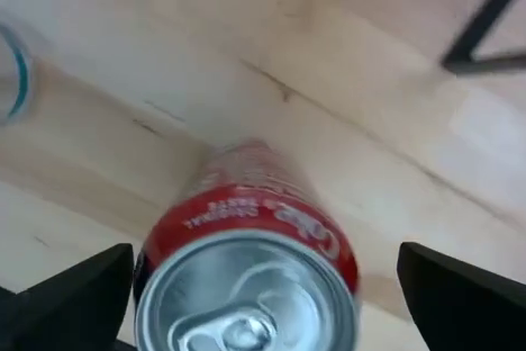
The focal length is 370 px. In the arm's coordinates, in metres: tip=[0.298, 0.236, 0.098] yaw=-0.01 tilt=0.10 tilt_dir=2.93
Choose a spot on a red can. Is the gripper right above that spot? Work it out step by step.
Red can: at (246, 303)
Where the gripper would land: (276, 263)
Error right in the picture ~ -0.006 m
Error up in the picture ~ 0.003 m
Picture right, in the arm's axes = (cos(yaw), sin(yaw)) = (cos(-0.01), sin(-0.01)) = (1.000, -0.010)
Picture up, in the arm's axes = (-sin(yaw), cos(yaw)) = (0.010, 1.000)
Move = error right * picture right + error up * picture up = -0.006 * (1.000, -0.010) + 0.003 * (0.010, 1.000) = (-0.006, 0.003) m
Goal = tip + move = (0.298, 0.236) + (-0.006, 0.003) = (0.292, 0.239) m
Length of the move = sqrt((-0.006)**2 + 0.003**2) = 0.007 m
Lined up (within 0.02 m)? 0.007 < 0.02, so yes
